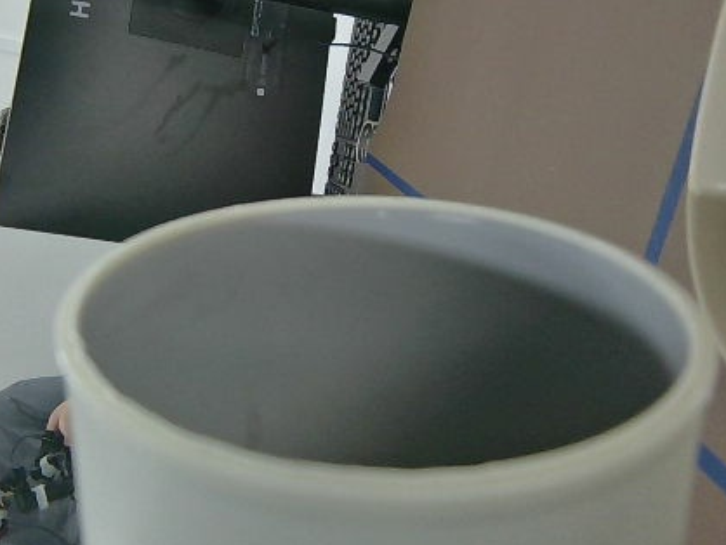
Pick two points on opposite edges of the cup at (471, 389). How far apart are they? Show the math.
Real span ≈ 8.5 cm
Endpoints: (68, 389), (711, 389)
Span in pixels = 711 - 68 = 643 px
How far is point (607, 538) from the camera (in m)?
0.090
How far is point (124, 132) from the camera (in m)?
0.806
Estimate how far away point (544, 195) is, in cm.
48.3
